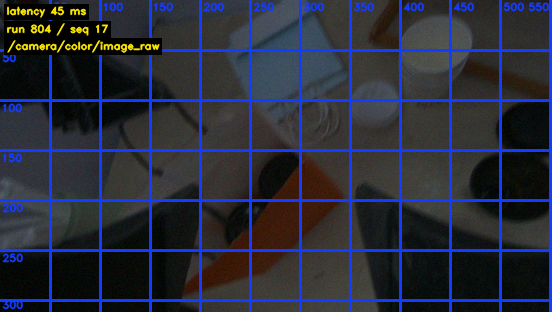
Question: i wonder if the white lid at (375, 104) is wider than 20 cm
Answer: No

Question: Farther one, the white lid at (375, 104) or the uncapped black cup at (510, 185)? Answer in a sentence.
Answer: Between the white lid at (375, 104) and the uncapped black cup at (510, 185), the greater distance from the camera belongs to the white lid.

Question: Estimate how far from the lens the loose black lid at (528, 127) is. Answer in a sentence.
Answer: From where the picture was taken, the loose black lid at (528, 127) is about 41.5 cm away.

